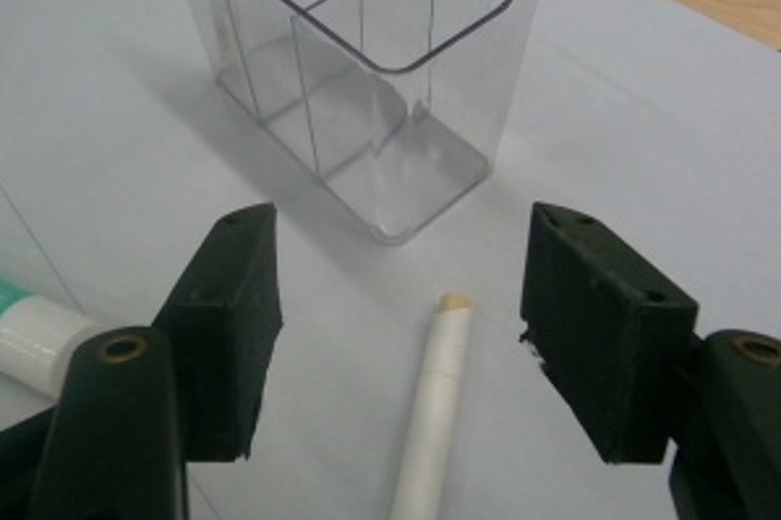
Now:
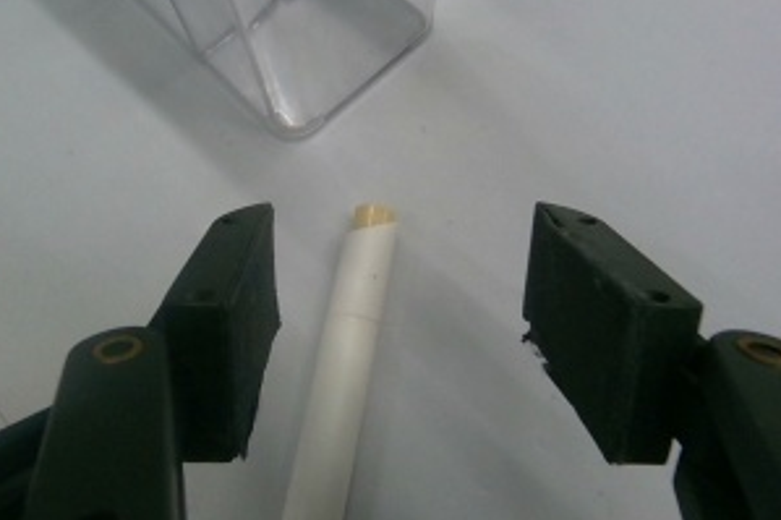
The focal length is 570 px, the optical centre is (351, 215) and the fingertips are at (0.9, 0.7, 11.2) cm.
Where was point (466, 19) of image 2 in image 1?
[519, 164]
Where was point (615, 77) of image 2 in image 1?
[633, 211]
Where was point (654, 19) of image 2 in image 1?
[662, 171]
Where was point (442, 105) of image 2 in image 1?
[503, 226]
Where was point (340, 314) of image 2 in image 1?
[431, 375]
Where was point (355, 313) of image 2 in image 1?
[441, 373]
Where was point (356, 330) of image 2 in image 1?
[442, 387]
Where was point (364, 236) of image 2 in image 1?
[447, 316]
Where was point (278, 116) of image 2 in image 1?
[378, 227]
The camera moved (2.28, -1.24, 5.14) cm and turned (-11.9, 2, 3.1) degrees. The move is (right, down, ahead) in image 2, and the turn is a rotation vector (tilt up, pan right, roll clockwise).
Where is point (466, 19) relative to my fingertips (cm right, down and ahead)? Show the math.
In image 1: (519, 164)
Lens distortion: small
With the camera's turn undone = (519, 164) rotated by (11.9, -2, -3.1) degrees = (498, 33)
Parallax in x = 498 - 466 = 32 px
Pixels from centre = 498 - 351 = 147 px
Depth = (focal length · move right - pixels from centre · move ahead) / parallax = (570 · 2.28 - 147 · 5.14) / 32 = (1299.6 - 755.58) / 32 = 544.02 / 32 = 17.0 cm
Right of the camera = (x - centre x) · depth / focal length = (466 - 351) · 17.0 / 570 = 3.4 cm
Down from the camera = (y - centre y) · depth / focal length = (19 - 215) · 17.0 / 570 = -5.8 cm
From the fingertips = (right, down, depth) - fingertips = (3.4, -5.8, 17.0) - (0.9, 0.7, 11.2) = (2.5, -6.5, 5.8) cm
Between the fingers? no
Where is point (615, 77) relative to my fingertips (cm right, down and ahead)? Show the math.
In image 1: (633, 211)
Lens distortion: small
With the camera's turn undone = (633, 211) rotated by (11.9, -2, -3.1) degrees = (612, 77)
Parallax in x = 612 - 615 = -3 px, too small to triangulate
Depth by eye ≈ 16.1 cm
Right of the camera = (x - centre x) · depth / focal length = (615 - 351) · 16.1 / 570 = 7.5 cm
Down from the camera = (y - centre y) · depth / focal length = (77 - 215) · 16.1 / 570 = -3.9 cm
From the fingertips = (right, down, depth) - fingertips = (7.5, -3.9, 16.1) - (0.9, 0.7, 11.2) = (6.6, -4.6, 4.9) cm
Between the fingers? no
